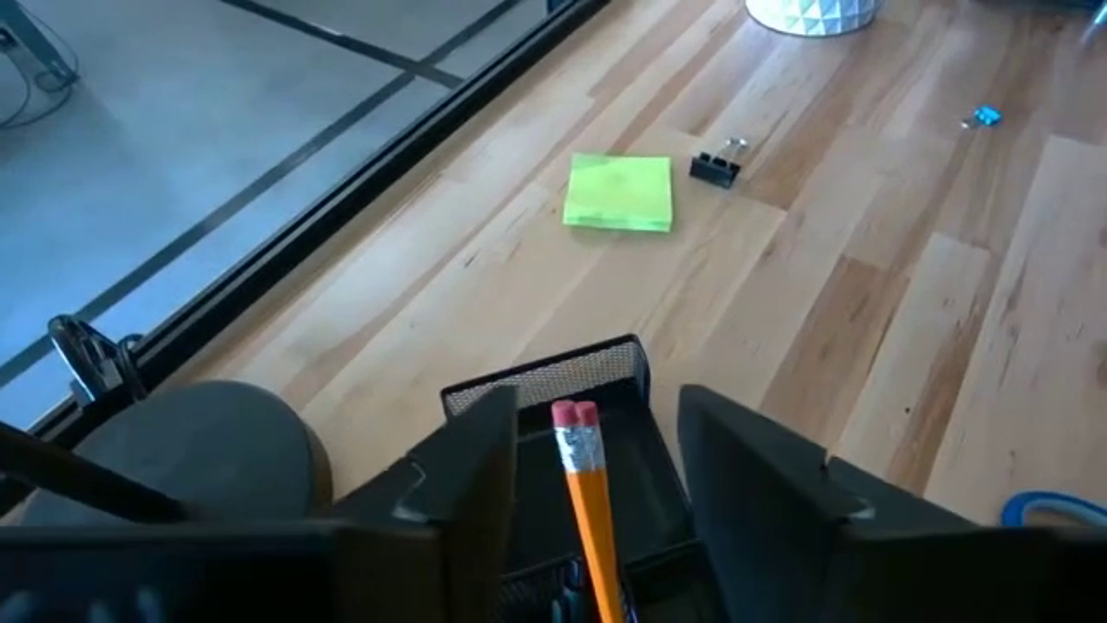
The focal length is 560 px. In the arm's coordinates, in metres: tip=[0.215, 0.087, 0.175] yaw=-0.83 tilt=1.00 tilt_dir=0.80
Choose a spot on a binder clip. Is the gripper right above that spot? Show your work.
Binder clip: at (716, 170)
Where the gripper would land: (612, 521)
Error right in the picture: about 0.093 m
Error up in the picture: about 0.287 m
Picture right, in the arm's axes = (cos(yaw), sin(yaw)) = (cos(-0.83), sin(-0.83)) = (0.675, -0.738)
Picture up, in the arm's axes = (-sin(yaw), cos(yaw)) = (0.738, 0.675)
Move = error right * picture right + error up * picture up = 0.093 * (0.675, -0.738) + 0.287 * (0.738, 0.675) = (0.275, 0.125) m
Target = tip + move = (0.215, 0.087) + (0.275, 0.125) = (0.490, 0.212) m
Length of the move = sqrt(0.275^2 + 0.125^2) = 0.302 m
Lined up (within 0.02 m)? 0.302 >= 0.02, so no
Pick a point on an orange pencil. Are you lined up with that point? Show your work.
Orange pencil: at (575, 414)
Where the gripper would land: (612, 521)
Error right in the picture: about -0.008 m
Error up in the picture: about 0.025 m
Picture right, in the arm's axes = (cos(yaw), sin(yaw)) = (cos(-0.83), sin(-0.83)) = (0.675, -0.738)
Picture up, in the arm's axes = (-sin(yaw), cos(yaw)) = (0.738, 0.675)
Move = error right * picture right + error up * picture up = -0.008 * (0.675, -0.738) + 0.025 * (0.738, 0.675) = (0.013, 0.023) m
Target = tip + move = (0.215, 0.087) + (0.013, 0.023) = (0.228, 0.110) m
Length of the move = sqrt(0.013^2 + 0.023^2) = 0.026 m
Lined up (within 0.02 m)? 0.026 >= 0.02, so no
